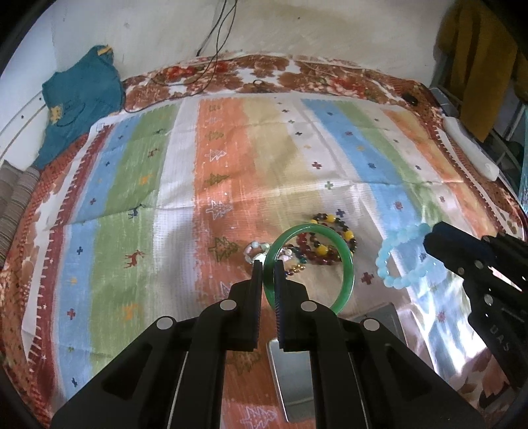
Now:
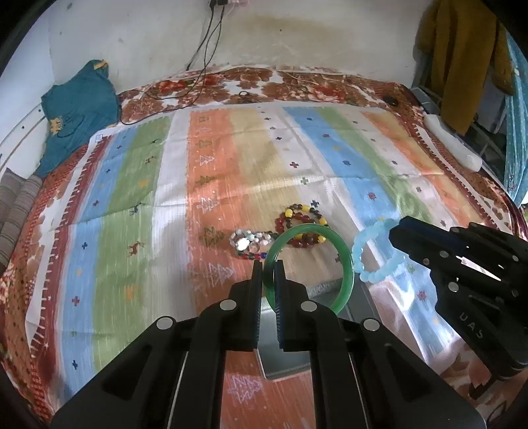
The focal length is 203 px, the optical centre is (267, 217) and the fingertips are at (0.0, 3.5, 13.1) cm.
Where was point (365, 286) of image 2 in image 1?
[394, 312]
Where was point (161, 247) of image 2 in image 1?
[164, 259]
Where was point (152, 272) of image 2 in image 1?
[154, 289]
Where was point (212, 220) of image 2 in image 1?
[223, 228]
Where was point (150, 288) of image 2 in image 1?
[152, 307]
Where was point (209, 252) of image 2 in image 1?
[220, 268]
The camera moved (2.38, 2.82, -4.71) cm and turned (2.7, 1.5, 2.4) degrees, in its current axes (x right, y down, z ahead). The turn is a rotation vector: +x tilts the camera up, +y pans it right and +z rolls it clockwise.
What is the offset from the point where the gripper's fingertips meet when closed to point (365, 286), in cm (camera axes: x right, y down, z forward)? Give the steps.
Same point in image 1: (394, 312)
Lens distortion: too large to triangulate
Depth ≈ 21.4 cm
Right of the camera ≈ 11.7 cm
Down from the camera ≈ 8.3 cm
From the fingertips = (right, down, depth) − fingertips = (11.7, 8.3, 21.4) − (0.0, 3.5, 13.1) = (11.7, 4.8, 8.3) cm
If I closed now, would that point be between the fingertips? no
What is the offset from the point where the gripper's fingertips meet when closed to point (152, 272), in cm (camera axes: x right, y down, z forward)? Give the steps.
Same point in image 1: (154, 289)
Lens distortion: too large to triangulate
Depth ≈ 26.6 cm
Right of the camera ≈ -17.6 cm
Down from the camera ≈ 8.4 cm
From the fingertips = (right, down, depth) − fingertips = (-17.6, 8.4, 26.6) − (0.0, 3.5, 13.1) = (-17.6, 4.9, 13.5) cm
If I closed now, would that point be between the fingertips? no
